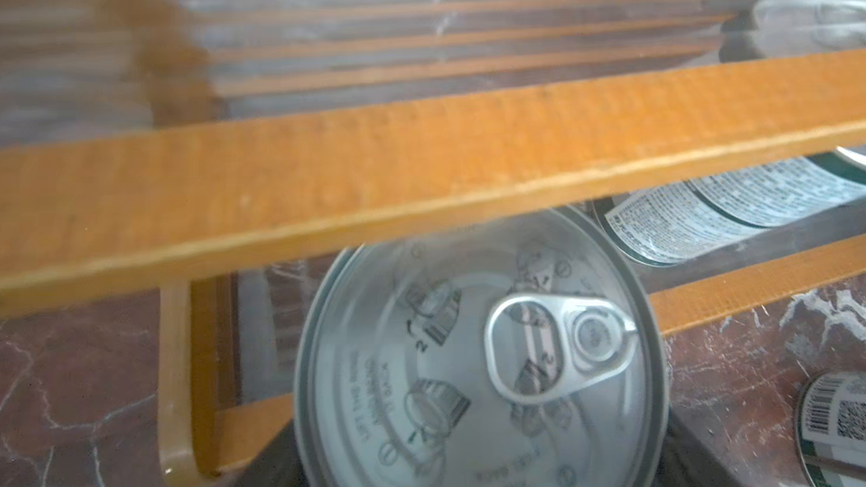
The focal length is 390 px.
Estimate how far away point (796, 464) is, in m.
0.216
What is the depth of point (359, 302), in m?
0.082
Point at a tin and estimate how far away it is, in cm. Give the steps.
Location: (480, 360)
Opposite edges: (295, 373), (664, 373)
Span in the image = 664 − 295 = 369 px
Actual span ≈ 7.4 cm
Distance from the camera = focal length × actual span ÷ span in the image = 390 × 7.4 ÷ 369 = 7.8 cm
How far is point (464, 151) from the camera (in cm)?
6.3
